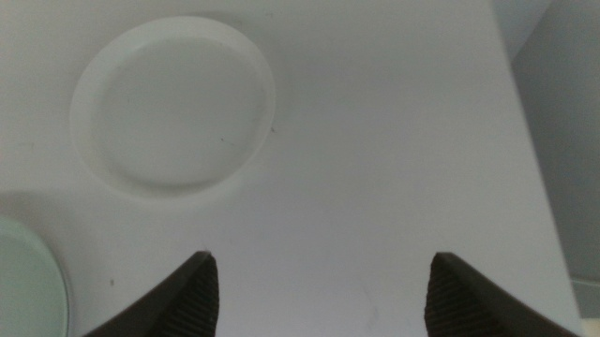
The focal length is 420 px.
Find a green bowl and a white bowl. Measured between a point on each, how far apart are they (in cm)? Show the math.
Green bowl: at (28, 281), depth ≈ 36.3 cm
White bowl: at (173, 105), depth ≈ 40.7 cm
Offset across the image ≈ 19.2 cm
Depth offset = 40.7 − 36.3 = 4.4 cm
Total distance = √(offset across the image² + depth offset²) = √(19.2² + 4.4²) = 19.7 cm
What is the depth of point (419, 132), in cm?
38.0
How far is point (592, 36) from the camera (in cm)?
49.6
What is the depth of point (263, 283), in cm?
35.0
